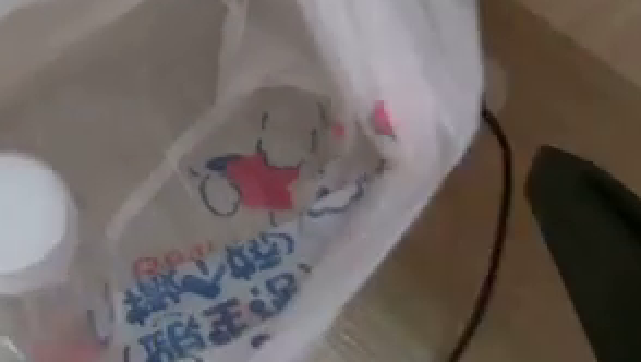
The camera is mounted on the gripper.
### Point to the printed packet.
247,269

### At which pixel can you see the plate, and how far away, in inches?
There isn't a plate in this view.

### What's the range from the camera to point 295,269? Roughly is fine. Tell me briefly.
In camera coordinates, point 295,269 has a depth of 16in.

